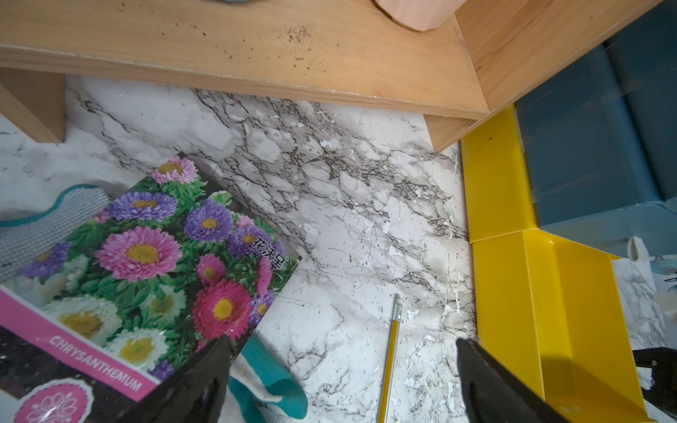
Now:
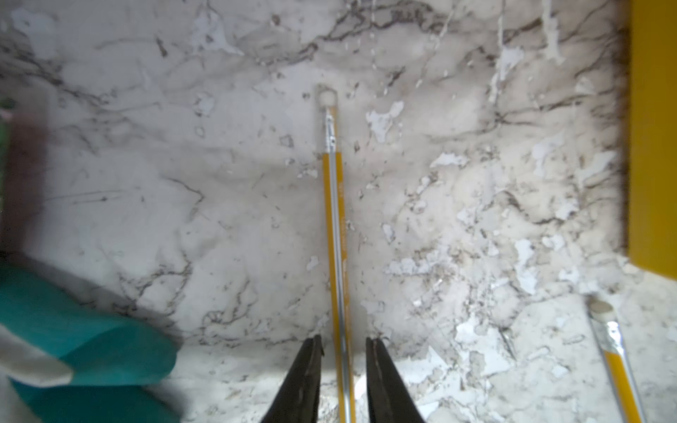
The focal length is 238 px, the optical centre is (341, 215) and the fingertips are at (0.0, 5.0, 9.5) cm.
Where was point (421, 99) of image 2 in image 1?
[423, 311]
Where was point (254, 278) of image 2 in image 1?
[351, 369]
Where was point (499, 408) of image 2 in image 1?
out of view
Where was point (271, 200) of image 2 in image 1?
[369, 332]
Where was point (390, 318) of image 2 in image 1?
[401, 410]
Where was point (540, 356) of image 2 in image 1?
out of view
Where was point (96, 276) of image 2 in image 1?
[278, 344]
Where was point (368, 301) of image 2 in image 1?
[394, 398]
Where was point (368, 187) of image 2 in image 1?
[403, 339]
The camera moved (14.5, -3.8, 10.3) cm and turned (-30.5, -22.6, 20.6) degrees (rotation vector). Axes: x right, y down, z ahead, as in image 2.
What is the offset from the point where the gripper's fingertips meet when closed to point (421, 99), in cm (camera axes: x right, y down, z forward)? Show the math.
Match in image 1: (423, 311)
Lens distortion: small
Corrected for the turn = (423, 311) rotated by (30.5, 22.6, -20.6) degrees = (559, 125)
Parallax in x = 559 − 421 = 138 px
Pixels from centre = 559 − 341 = 218 px
Depth = (focal length × move right − pixels from centre × move ahead) / parallax = (238 × 14.5 − 218 × 10.3) / 138 = (3451 − 2245.4) / 138 = 1205.6 / 138 = 8.7 cm
Right of the camera ≈ 2.9 cm
Down from the camera ≈ -4.0 cm
Offset = (right, down, depth) − fingertips = (2.9, -4.0, 8.7) − (0.0, 5.0, 9.5) = (2.9, -9.0, -0.8) cm
Between the fingers? no
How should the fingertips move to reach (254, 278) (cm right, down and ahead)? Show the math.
Match in image 1: (351, 369)
Lens distortion: small
Corrected for the turn = (351, 369) rotated by (30.5, 22.6, -20.6) degrees = (473, 206)
Parallax in x = 473 − 254 = 219 px
Pixels from centre = 473 − 341 = 132 px
Depth = (focal length × move right − pixels from centre × move ahead) / parallax = (238 × 14.5 − 132 × 10.3) / 219 = (3451 − 1359.6) / 219 = 2091.4 / 219 = 9.5 cm
Right of the camera = (x − centre x) × depth / focal length = (254 − 341) × 9.5 / 238 = -3.5 cm
Down from the camera = (y − centre y) × depth / focal length = (278 − 215) × 9.5 / 238 = 2.5 cm
Offset = (right, down, depth) − fingertips = (-3.5, 2.5, 9.5) − (0.0, 5.0, 9.5) = (-3.5, -2.5, 0.0) cm
Between the fingers? no
